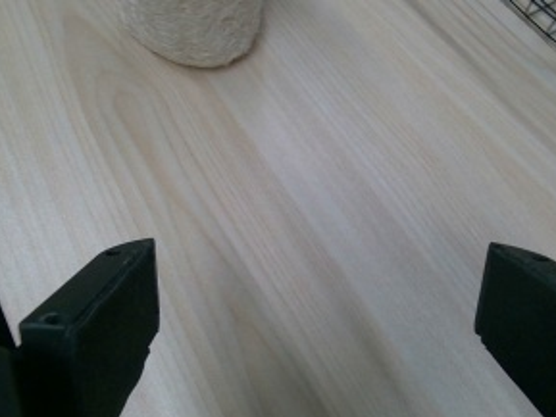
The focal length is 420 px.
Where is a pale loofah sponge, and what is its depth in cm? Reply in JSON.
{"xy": [199, 33], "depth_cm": 15.9}
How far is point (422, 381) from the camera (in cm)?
13.5
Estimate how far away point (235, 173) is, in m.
0.161
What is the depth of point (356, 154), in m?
0.164
